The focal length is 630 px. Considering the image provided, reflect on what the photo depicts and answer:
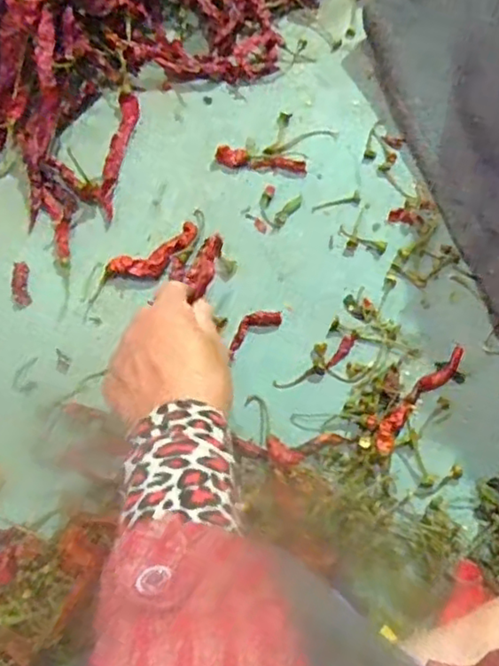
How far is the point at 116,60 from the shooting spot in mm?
565

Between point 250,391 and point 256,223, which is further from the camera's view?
point 256,223

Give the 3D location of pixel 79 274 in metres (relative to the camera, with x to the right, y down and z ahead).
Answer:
(-0.135, -0.046, 0.504)

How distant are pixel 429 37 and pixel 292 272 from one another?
0.248m

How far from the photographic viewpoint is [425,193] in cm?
52.8

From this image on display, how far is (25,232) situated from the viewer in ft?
1.696

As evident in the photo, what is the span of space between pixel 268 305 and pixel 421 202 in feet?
0.522

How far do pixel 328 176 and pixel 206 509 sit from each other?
1.141 feet

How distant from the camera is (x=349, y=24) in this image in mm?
601

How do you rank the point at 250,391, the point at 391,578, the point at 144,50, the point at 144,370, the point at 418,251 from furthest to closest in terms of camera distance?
the point at 144,50
the point at 418,251
the point at 250,391
the point at 391,578
the point at 144,370

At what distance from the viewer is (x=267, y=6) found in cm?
59.9

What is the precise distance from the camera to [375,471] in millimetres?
442

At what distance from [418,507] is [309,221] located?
241 mm

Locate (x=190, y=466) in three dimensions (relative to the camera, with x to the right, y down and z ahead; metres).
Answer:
(-0.027, 0.062, 0.290)

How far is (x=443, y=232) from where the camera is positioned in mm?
517

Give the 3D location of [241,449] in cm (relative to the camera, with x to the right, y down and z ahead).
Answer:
(-0.6, 8.3, 44.7)

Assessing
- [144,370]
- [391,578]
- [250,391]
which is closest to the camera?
[144,370]

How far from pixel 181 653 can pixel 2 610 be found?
20.6 centimetres

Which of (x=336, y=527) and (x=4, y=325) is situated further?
(x=4, y=325)

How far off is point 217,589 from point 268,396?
0.744 feet

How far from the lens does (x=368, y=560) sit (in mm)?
416

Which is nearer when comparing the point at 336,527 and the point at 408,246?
the point at 336,527

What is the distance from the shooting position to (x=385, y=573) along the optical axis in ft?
1.351
